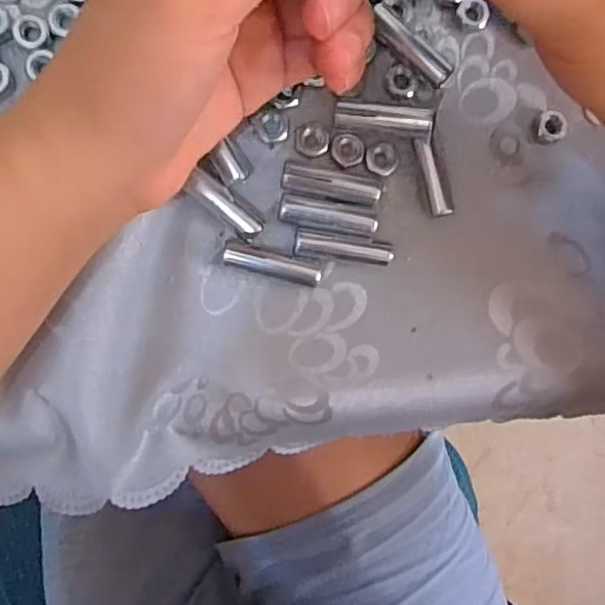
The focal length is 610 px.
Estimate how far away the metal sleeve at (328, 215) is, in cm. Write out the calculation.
Edge pixels: (279, 207), (378, 225)
Physical size ≈ 4.0 cm
Size in the image = √((378 - 279)² + (225 - 207)²) = 101 px
Depth = focal length × physical size / size in the image = 610 × 4.0 / 101 = 24.2 cm
